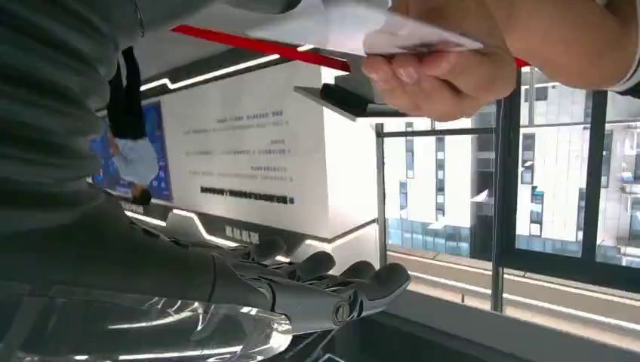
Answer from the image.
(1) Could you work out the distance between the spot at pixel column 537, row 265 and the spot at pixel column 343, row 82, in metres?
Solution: 2.69 meters
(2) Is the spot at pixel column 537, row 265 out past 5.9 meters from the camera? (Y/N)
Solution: N
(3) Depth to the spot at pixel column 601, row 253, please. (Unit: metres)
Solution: 2.60 meters
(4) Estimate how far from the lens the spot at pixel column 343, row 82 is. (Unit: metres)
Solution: 1.22 meters
